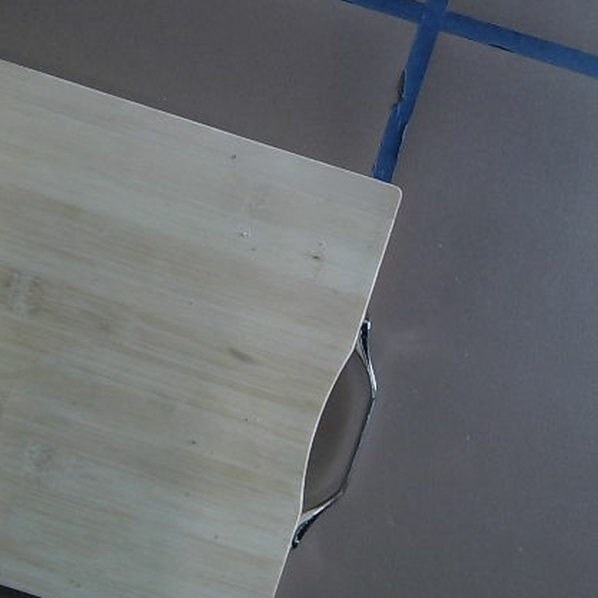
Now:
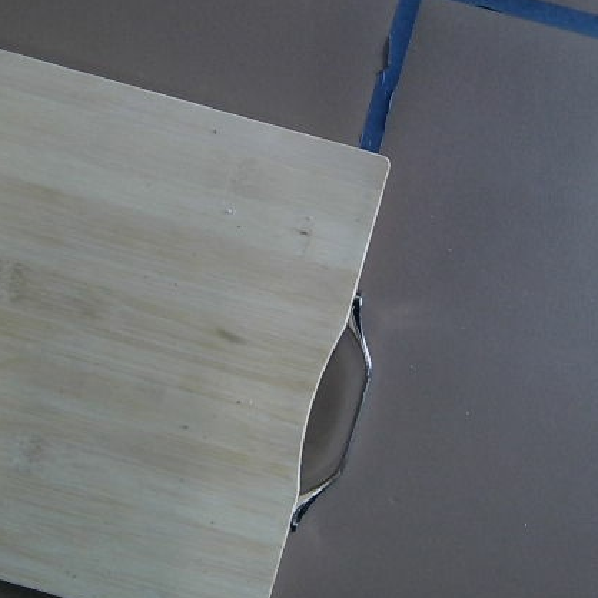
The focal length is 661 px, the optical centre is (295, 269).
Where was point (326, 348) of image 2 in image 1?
[334, 370]
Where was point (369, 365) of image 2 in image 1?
[374, 388]
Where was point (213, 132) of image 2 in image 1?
[232, 157]
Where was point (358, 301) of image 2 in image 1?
[366, 325]
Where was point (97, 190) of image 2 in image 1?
[117, 209]
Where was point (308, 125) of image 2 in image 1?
[323, 153]
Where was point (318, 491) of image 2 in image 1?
[320, 510]
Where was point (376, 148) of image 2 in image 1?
[389, 177]
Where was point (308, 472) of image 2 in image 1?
[311, 491]
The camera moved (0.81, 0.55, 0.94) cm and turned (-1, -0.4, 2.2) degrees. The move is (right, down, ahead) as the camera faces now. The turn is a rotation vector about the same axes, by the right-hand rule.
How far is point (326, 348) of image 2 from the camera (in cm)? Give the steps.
Same point in image 1: (334, 370)
Lens distortion: small
Without the rotation = (334, 370) rotated by (1, 0.4, -2.2) degrees = (342, 357)
Parallax in x = 342 - 326 = 16 px
Pixels from centre = 342 - 295 = 47 px
Depth = (focal length × move right - pixels from centre × move ahead) / parallax = (661 × 0.81 - 47 × 0.94) / 16 = (535.41 - 44.18) / 16 = 491.23 / 16 = 30.7 cm
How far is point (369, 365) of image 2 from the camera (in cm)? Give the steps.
Same point in image 1: (374, 388)
Lens distortion: small
Without the rotation = (374, 388) rotated by (1, 0.4, -2.2) degrees = (383, 373)
Parallax in x = 383 - 369 = 14 px
Pixels from centre = 383 - 295 = 88 px
Depth = (focal length × move right - pixels from centre × move ahead) / parallax = (661 × 0.81 - 88 × 0.94) / 14 = (535.41 - 82.72) / 14 = 452.69 / 14 = 32.3 cm
